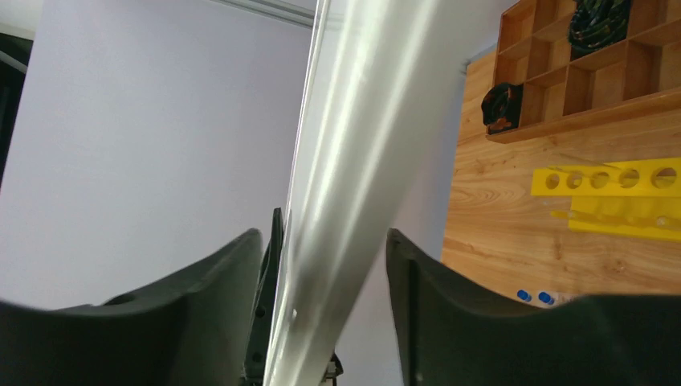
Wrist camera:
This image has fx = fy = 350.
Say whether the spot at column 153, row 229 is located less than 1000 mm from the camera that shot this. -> Yes
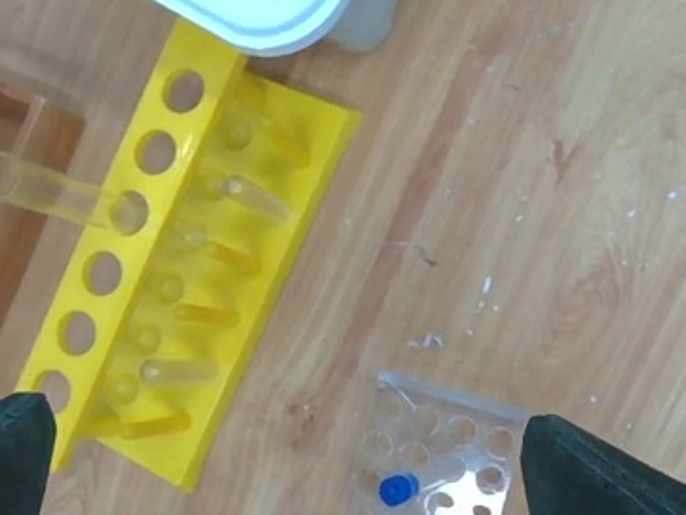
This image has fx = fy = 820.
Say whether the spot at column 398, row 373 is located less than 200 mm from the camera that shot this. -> No
